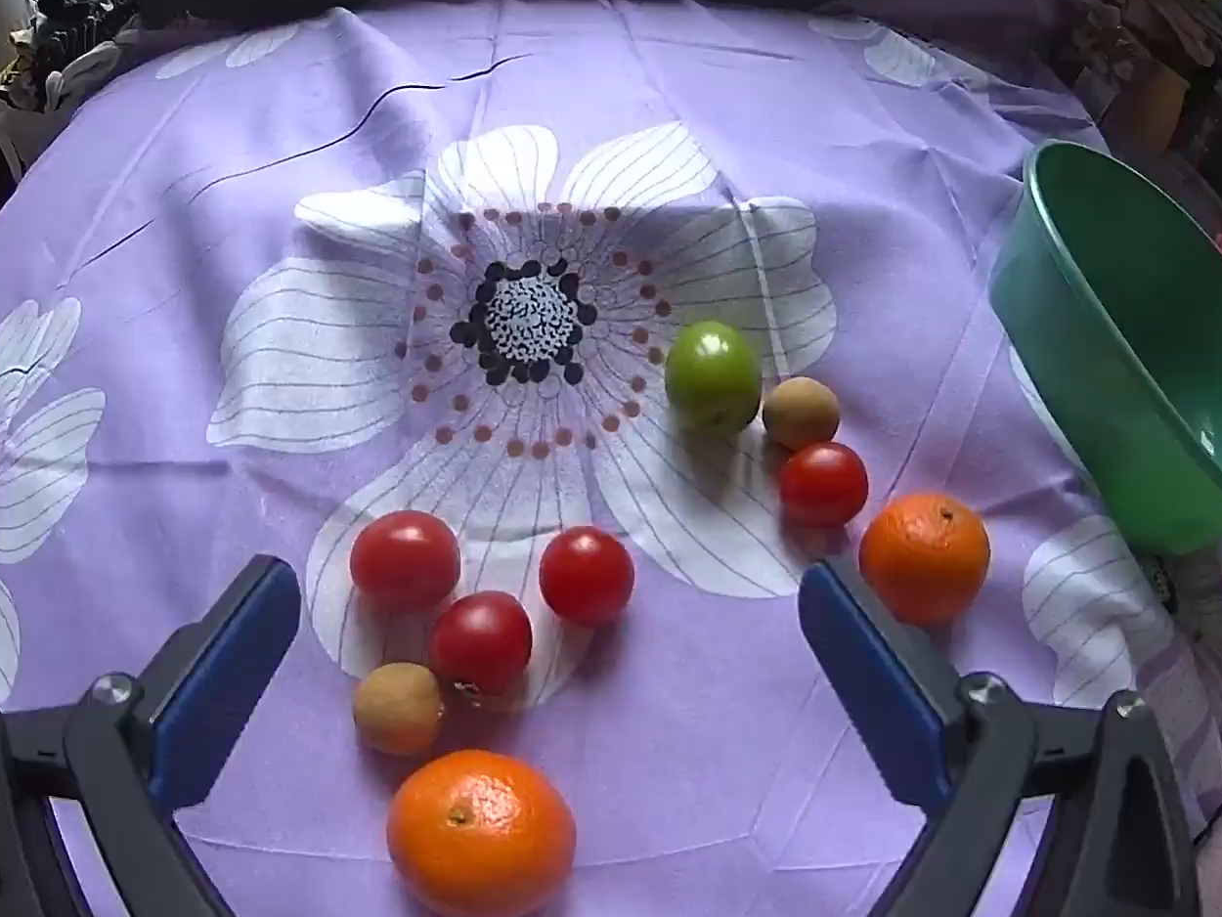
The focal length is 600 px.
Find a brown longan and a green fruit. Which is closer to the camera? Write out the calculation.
Brown longan: pixel (399, 708), depth ≈ 13.1 cm
Green fruit: pixel (714, 378), depth ≈ 18.0 cm
Depths: 13.1 < 18.0
Closer: brown longan
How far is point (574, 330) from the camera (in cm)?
20.9
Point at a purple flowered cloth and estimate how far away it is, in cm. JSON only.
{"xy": [184, 163], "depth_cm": 28.4}
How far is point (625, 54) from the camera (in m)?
0.334
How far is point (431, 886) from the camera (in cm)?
9.6
